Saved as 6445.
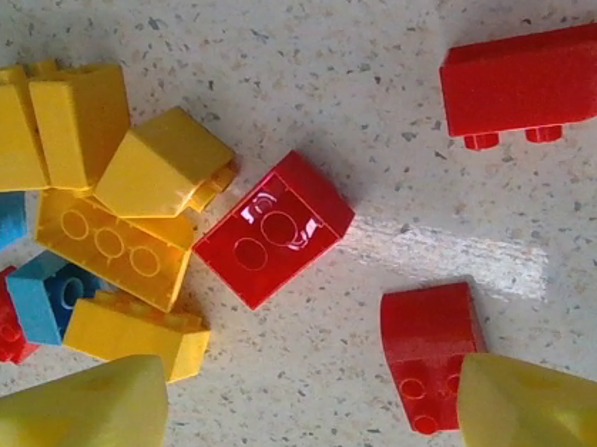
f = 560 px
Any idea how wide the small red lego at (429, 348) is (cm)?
3.0 centimeters
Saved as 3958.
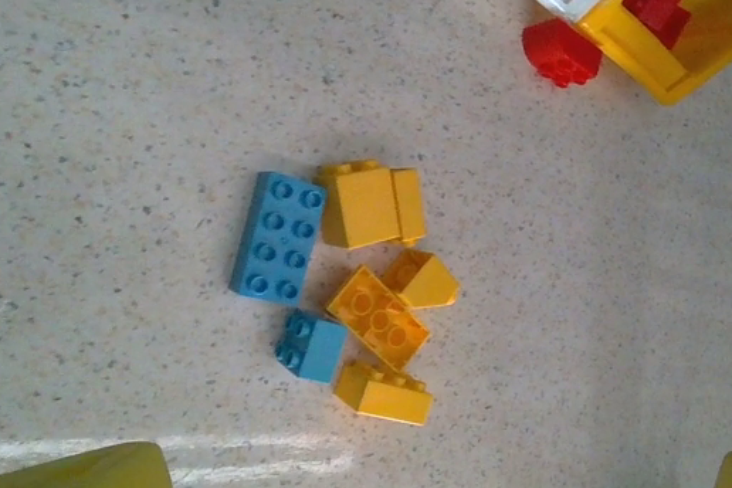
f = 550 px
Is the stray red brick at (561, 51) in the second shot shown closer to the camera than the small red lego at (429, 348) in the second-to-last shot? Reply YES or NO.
NO
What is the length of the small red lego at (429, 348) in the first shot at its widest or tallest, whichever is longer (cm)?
5.0 centimeters
